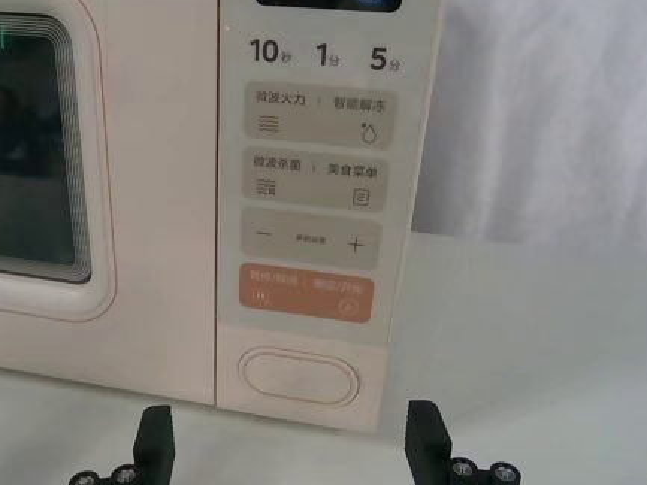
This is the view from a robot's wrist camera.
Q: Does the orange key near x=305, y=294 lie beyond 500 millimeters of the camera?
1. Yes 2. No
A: 2.
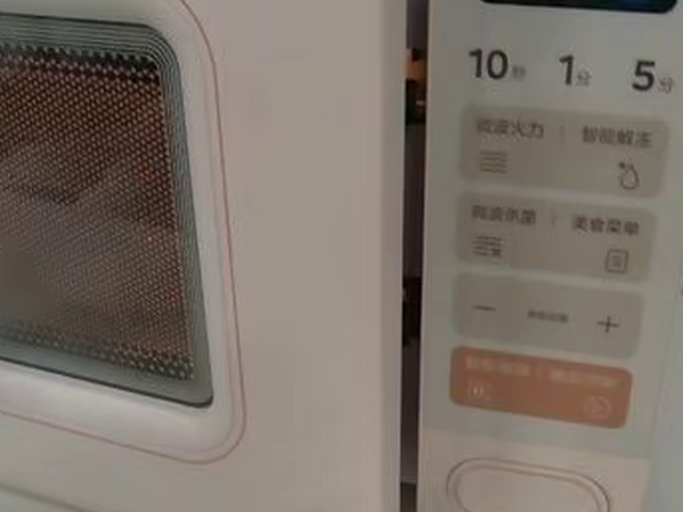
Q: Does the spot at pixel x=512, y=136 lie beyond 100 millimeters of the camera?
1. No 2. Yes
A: 2.
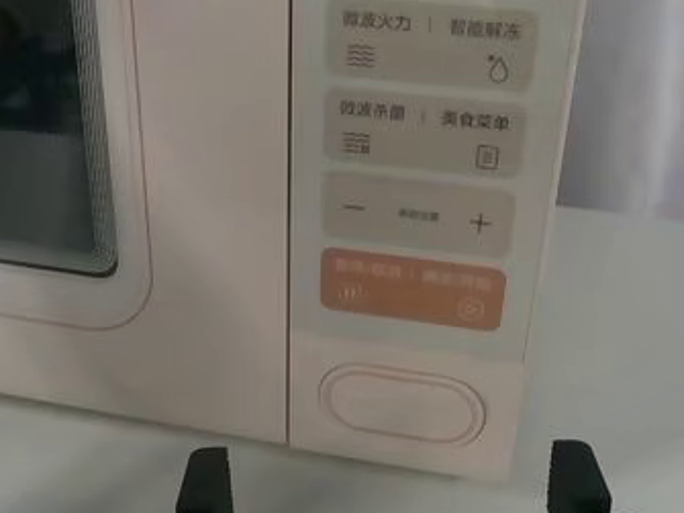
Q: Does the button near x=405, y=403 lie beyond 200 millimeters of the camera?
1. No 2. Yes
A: 2.
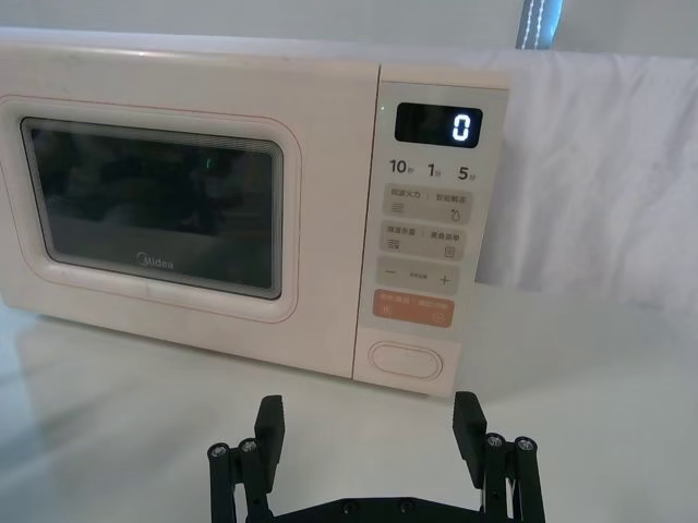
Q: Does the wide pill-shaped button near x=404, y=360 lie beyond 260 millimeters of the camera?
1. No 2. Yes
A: 2.
